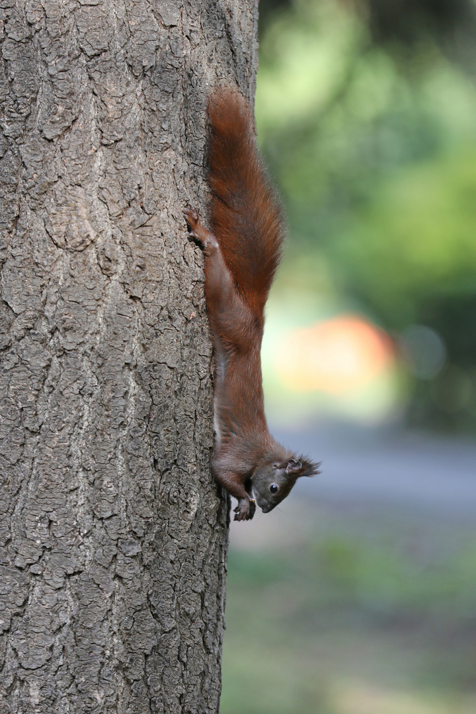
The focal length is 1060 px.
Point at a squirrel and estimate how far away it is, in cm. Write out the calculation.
Pixel: (240, 306)
Edges: (230, 88), (251, 517)
Apparent span = sqrt((251 - 230)^2 + (517 - 88)^2) = 430 px
Actual span ≈ 37.0 cm
Depth = focal length * actual span / apparent span = 1060 * 37.0 / 430 = 91.2 cm
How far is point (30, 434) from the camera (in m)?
0.812
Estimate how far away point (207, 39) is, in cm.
88.4
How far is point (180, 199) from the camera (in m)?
0.857
